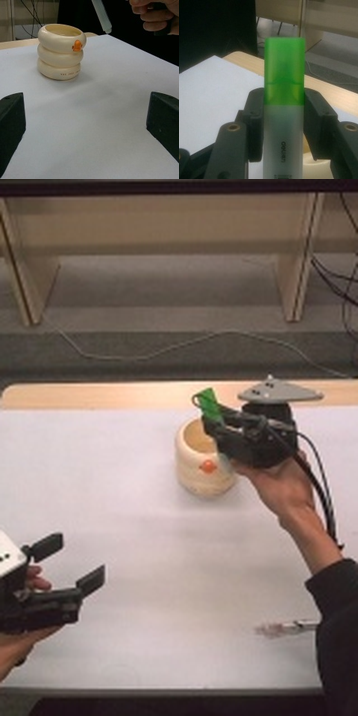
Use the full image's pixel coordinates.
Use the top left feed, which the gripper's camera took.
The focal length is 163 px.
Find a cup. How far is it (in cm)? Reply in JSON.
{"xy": [60, 52], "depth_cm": 32.0}
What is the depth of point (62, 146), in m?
0.231
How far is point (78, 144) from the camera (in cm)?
23.7
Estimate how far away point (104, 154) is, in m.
0.232
